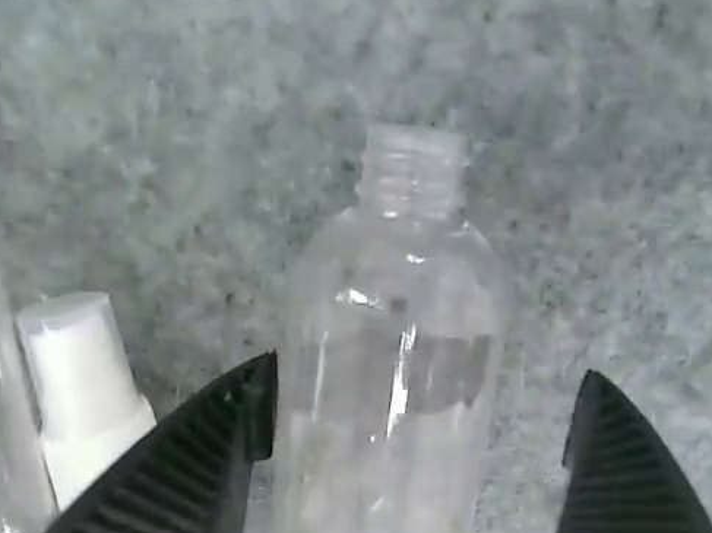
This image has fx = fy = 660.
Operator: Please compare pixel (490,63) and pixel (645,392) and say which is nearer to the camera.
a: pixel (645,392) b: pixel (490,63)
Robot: b
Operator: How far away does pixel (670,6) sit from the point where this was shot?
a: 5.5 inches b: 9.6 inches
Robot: a
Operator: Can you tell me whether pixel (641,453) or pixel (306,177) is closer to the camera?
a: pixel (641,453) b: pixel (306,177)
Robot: a
